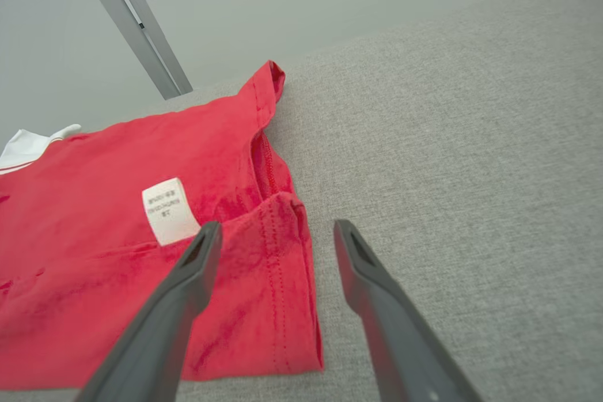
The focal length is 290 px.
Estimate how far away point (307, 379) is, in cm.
11.6
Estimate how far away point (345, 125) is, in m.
0.204
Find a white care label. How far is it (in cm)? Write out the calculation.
Location: (173, 222)
Edge pixels: (157, 184), (181, 239)
Size in pixels = √((181 − 157)² + (239 − 184)²) = 60 px
Real size ≈ 3.2 cm
Depth = focal length × real size / size in pixels = 290 × 3.2 / 60 = 15.5 cm
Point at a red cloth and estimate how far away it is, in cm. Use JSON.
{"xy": [32, 241], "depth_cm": 21.4}
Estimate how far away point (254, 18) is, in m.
0.547
